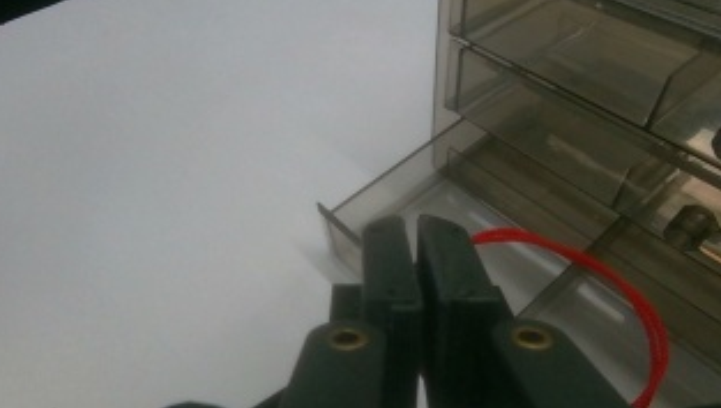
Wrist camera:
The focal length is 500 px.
<question>Compute the depth of the point at (77, 26) in camera coordinates. (in cm) Roughly is fine.</question>
<answer>36 cm</answer>
<question>Estimate the real-world distance between the point at (533, 206) and the point at (595, 194). (in cm) Roughly is fine.</question>
<answer>4 cm</answer>
<question>How much distance separates the camera from the point at (533, 206) (cm)? Roughly is fine.</question>
<answer>21 cm</answer>
